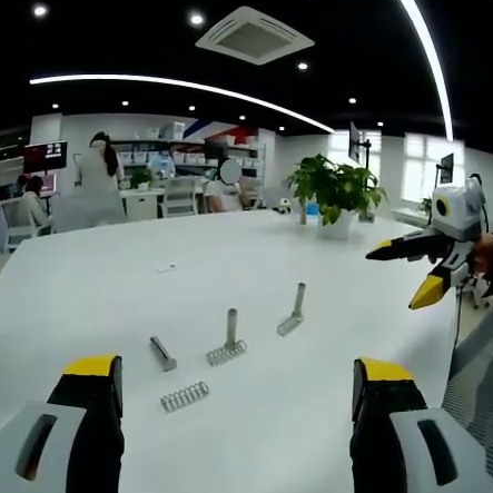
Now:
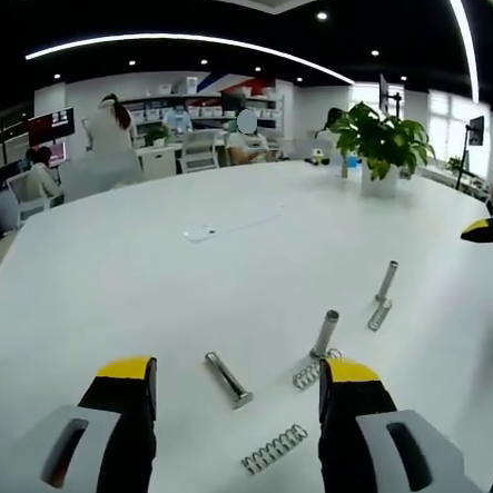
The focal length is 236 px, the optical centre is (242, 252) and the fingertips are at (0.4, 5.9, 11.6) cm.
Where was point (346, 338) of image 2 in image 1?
[257, 338]
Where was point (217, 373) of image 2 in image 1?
[156, 349]
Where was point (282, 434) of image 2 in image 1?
[191, 385]
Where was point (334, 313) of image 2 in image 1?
[234, 310]
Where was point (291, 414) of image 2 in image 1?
[201, 378]
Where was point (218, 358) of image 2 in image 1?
[158, 340]
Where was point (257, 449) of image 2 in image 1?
[172, 392]
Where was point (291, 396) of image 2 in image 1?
[204, 368]
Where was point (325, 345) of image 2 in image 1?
[233, 337]
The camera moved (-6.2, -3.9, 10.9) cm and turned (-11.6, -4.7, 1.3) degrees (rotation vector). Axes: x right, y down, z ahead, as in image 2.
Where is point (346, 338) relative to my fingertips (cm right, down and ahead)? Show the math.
Match in image 1: (257, 338)
Lens distortion: too large to triangulate
Estimated depth ≈ 22.4 cm
Right of the camera ≈ 11.2 cm
Down from the camera ≈ 9.2 cm
Offset = (right, down, depth) - fingertips = (11.2, 9.2, 22.4) - (0.4, 5.9, 11.6) = (10.8, 3.3, 10.8) cm
Between the fingers? no
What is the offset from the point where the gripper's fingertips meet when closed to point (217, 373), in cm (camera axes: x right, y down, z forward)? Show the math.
Match in image 1: (156, 349)
Lens distortion: large, but it mostly cancels out here
With the camera's turn undone = (156, 349) rotated by (11.6, 4.7, -1.3) degrees = (183, 297)
Parallax in y = 297 - 373 = -76 px
Pixels from centre = 297 - 252 = 45 px
Depth = (focal length · move down - pixels from centre · move ahead) / parallax = (236 · (-3.9) - 45 · 10.9) / (-76) = (-920.4 - 490.5) / (-76) = -1410.9 / (-76) = 18.6 cm
Right of the camera ≈ -2.2 cm
Down from the camera ≈ 10.5 cm
Offset = (right, down, depth) - fingertips = (-2.2, 10.5, 18.6) - (0.4, 5.9, 11.6) = (-2.6, 4.6, 7.0) cm
Between the fingers? no
